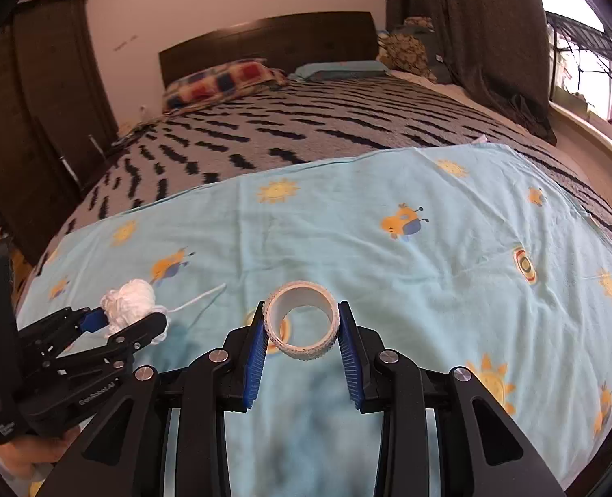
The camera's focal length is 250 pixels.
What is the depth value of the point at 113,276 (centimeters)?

About 28.2 cm

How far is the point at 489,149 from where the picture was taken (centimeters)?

About 39.4 cm

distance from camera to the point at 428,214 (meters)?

About 0.270 m

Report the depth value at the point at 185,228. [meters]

About 0.329 m

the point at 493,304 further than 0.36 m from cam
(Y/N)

N

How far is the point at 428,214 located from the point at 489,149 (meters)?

About 0.323 m

